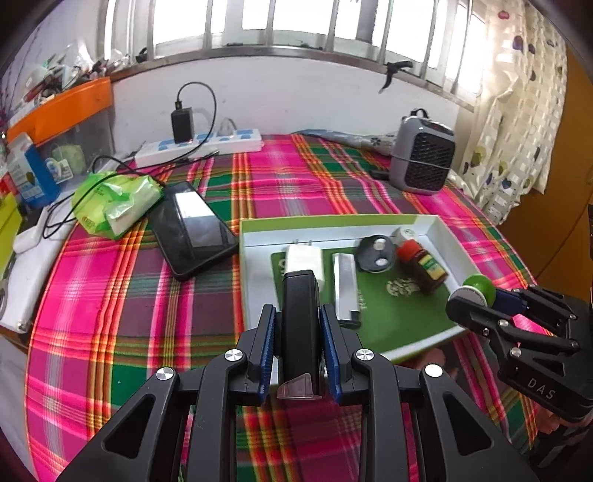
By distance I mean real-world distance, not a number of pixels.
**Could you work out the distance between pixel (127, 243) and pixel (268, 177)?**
about 21.9cm

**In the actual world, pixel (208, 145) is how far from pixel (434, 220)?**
about 38.8cm

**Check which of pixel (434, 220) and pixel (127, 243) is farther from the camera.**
pixel (434, 220)

